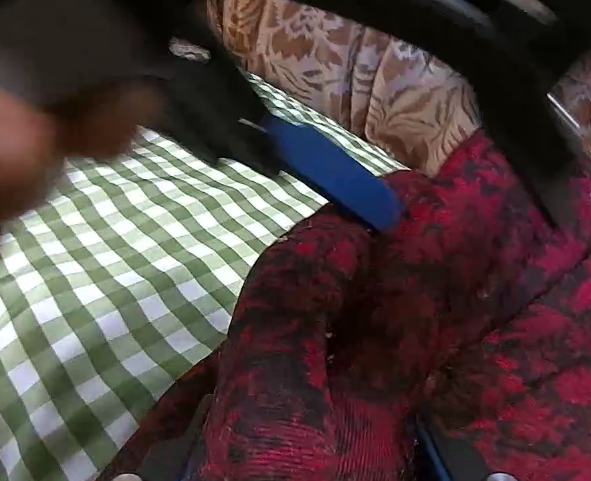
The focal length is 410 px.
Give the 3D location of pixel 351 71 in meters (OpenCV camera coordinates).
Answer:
(0.075, -0.240, 0.544)

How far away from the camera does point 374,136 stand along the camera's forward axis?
0.565 meters

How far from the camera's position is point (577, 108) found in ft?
1.272

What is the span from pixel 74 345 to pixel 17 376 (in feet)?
0.117

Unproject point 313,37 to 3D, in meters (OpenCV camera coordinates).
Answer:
(0.023, -0.298, 0.550)

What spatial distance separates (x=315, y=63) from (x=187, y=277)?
1.445 feet

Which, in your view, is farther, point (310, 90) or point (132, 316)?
point (310, 90)

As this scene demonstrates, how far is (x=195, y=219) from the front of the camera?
30.4 cm

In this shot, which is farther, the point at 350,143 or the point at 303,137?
the point at 350,143

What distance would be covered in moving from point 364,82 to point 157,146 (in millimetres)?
293

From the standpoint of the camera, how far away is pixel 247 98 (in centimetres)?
11.8

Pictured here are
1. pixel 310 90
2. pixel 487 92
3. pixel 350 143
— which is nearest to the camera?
pixel 487 92

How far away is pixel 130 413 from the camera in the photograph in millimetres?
167

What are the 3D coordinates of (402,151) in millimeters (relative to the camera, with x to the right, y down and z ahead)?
(147, -127, 556)

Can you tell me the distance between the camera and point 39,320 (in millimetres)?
189

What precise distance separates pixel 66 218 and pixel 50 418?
16.4 centimetres

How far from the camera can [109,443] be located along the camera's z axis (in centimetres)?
15.3

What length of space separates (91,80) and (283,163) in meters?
0.081

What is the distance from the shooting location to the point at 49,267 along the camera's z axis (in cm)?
22.1

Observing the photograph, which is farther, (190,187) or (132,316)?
(190,187)

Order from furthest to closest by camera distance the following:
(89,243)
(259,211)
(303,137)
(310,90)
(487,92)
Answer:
1. (310,90)
2. (259,211)
3. (89,243)
4. (303,137)
5. (487,92)

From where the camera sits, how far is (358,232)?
0.459ft
